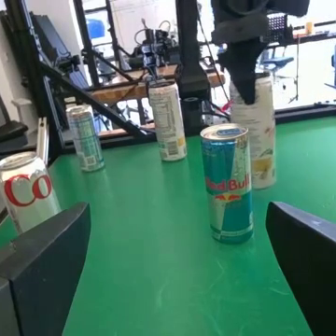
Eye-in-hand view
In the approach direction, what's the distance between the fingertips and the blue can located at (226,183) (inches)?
Still 8.2 in.

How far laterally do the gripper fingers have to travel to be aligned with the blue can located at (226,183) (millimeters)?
Probably 64 mm right.

